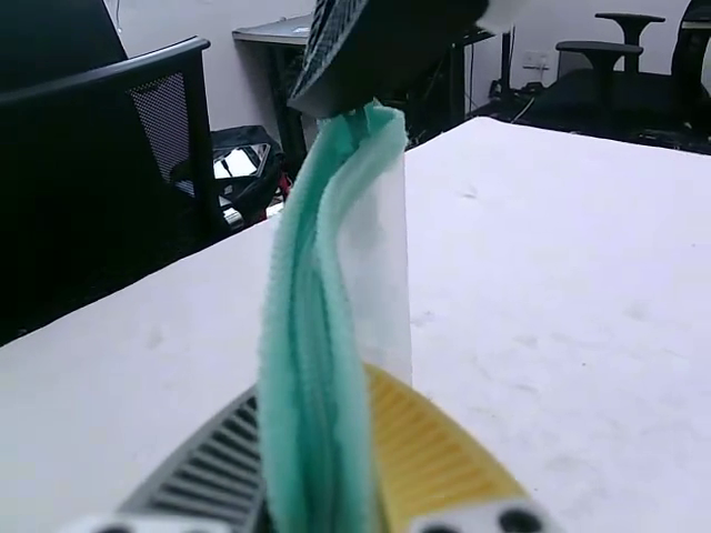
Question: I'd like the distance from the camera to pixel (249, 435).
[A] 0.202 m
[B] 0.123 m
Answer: [B] 0.123 m

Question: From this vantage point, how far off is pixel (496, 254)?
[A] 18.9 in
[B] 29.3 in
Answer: [A] 18.9 in

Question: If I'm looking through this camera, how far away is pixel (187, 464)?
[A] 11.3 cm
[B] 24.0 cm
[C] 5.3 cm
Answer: [A] 11.3 cm

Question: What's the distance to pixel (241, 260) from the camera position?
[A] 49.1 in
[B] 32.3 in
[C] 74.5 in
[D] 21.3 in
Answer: [D] 21.3 in

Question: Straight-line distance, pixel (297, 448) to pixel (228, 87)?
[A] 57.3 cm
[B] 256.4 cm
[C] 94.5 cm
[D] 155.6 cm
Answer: [B] 256.4 cm

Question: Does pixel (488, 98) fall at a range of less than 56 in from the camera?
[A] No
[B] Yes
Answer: [A] No

